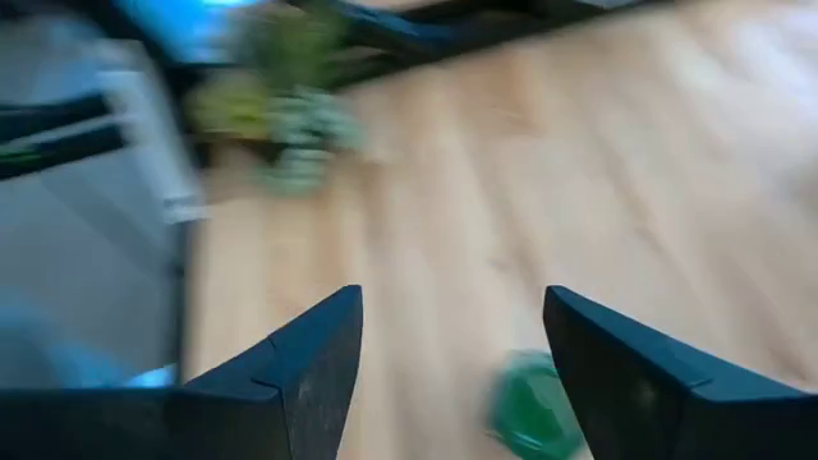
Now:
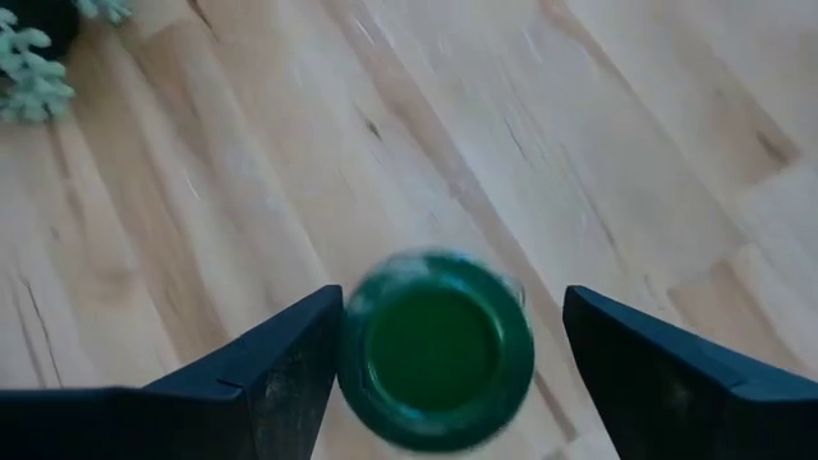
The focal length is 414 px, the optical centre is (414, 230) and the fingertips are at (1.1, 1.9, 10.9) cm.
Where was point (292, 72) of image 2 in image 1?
[451, 214]
